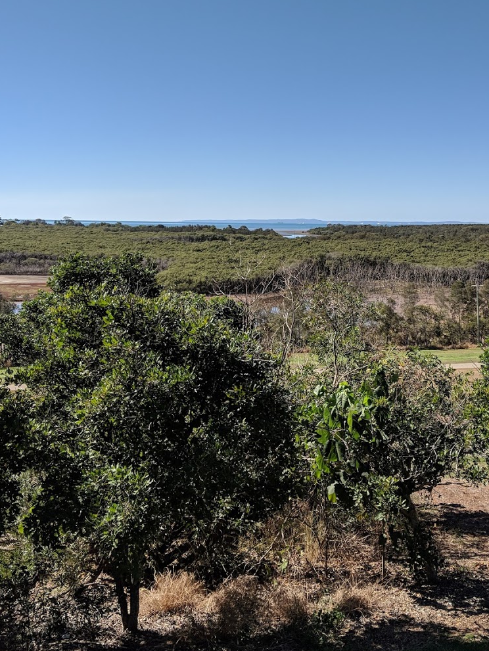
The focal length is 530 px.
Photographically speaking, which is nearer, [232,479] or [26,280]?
[232,479]

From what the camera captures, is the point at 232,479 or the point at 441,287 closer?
the point at 232,479

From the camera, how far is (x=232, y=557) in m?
8.07

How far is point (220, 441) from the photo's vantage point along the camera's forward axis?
5.68m

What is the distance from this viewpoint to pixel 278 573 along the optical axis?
29.8ft

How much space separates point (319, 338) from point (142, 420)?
551 centimetres

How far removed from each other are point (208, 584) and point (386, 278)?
158 feet

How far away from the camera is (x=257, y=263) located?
15474 millimetres

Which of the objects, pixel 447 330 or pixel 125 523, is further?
pixel 447 330

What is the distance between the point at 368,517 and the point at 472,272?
174 ft

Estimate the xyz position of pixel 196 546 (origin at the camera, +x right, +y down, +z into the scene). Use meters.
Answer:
(-0.64, 3.04, 7.54)

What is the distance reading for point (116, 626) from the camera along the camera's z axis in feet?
27.9

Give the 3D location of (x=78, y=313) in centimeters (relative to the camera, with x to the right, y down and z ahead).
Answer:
(-219, -17, 722)

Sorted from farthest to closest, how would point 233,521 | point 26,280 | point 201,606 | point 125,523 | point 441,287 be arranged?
point 26,280
point 441,287
point 201,606
point 233,521
point 125,523

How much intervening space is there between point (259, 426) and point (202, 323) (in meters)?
1.38

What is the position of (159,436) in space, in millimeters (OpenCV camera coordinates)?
(-887, 1163, 5730)

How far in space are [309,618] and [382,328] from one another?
26.0 meters

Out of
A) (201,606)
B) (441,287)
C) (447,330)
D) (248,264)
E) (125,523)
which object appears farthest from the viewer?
(441,287)

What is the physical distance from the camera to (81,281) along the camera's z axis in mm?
13946

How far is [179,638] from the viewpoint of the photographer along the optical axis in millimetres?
8006

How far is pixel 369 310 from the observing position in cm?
1366

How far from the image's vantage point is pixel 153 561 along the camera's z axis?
7.48 m

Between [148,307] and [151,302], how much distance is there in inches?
9.1
